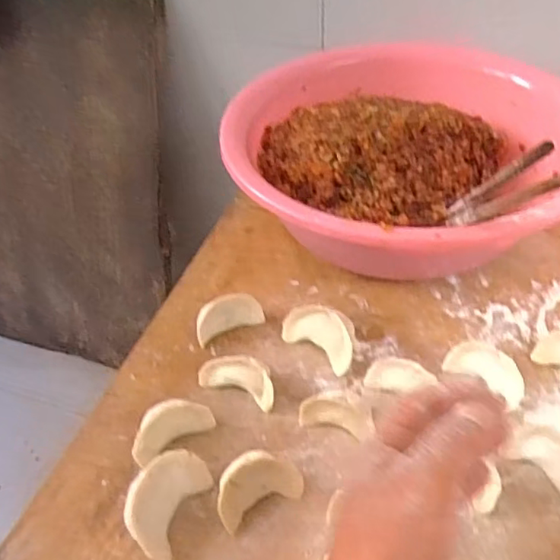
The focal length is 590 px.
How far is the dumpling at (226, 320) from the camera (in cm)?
49.6
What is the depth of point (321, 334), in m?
0.464
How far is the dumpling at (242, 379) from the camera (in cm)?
45.5
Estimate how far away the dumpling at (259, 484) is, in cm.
38.7
